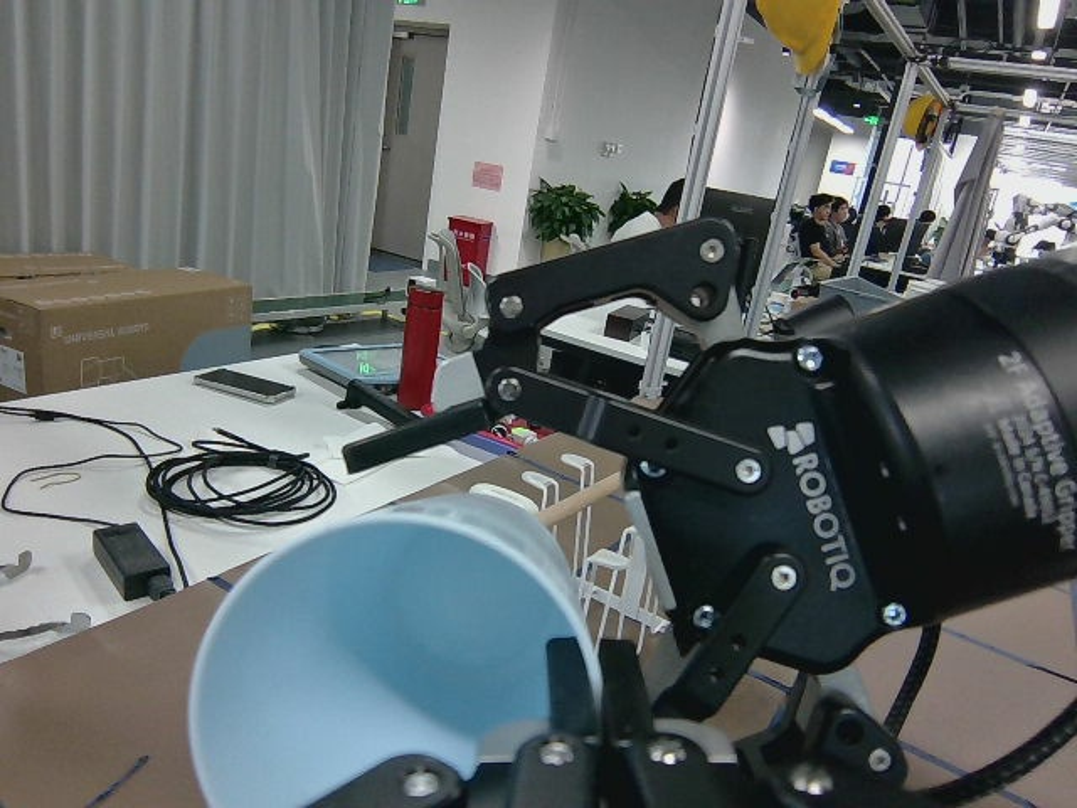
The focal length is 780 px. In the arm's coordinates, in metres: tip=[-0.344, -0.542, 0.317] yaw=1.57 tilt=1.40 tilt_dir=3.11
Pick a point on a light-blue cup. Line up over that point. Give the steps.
Light-blue cup: pixel (382, 638)
Spot straight below the gripper: below the picture
Gap right in the picture ≈ -0.051 m
Gap up in the picture ≈ 0.038 m
Picture right, in the arm's axes = (cos(yaw), sin(yaw)) = (cos(1.57), sin(1.57)) = (0.001, 1.000)
Picture up, in the arm's axes = (-sin(yaw), cos(yaw)) = (-1.000, 0.001)
Move = gap right × picture right + gap up × picture up = -0.051 × (0.001, 1.000) + 0.038 × (-1.000, 0.001) = (-0.038, -0.051) m
Target = tip + move = (-0.344, -0.542) + (-0.038, -0.051) = (-0.382, -0.593) m
Distance to move = √((-0.038)² + (-0.051)²) = 0.064 m
Lined up before moving (within 0.02 m)? 0.064 ≥ 0.02, so no
